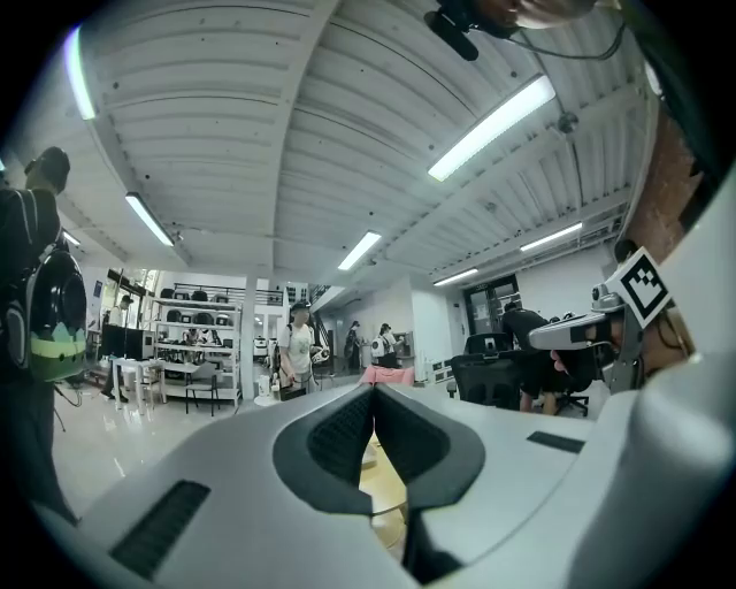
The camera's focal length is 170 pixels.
The depth at pixel (345,312) is 651cm.
The depth at pixel (309,207) is 211cm.
The depth at pixel (242,215) is 203cm.
The depth at pixel (484,281) is 470cm.
The depth at pixel (505,326) is 157cm.
The depth at pixel (298,297) is 688cm.
Measured point to point, pixel (505,326) and pixel (345,312) are 549cm apart.
Between pixel (242,215) and pixel (484,281), the distance is 596cm.
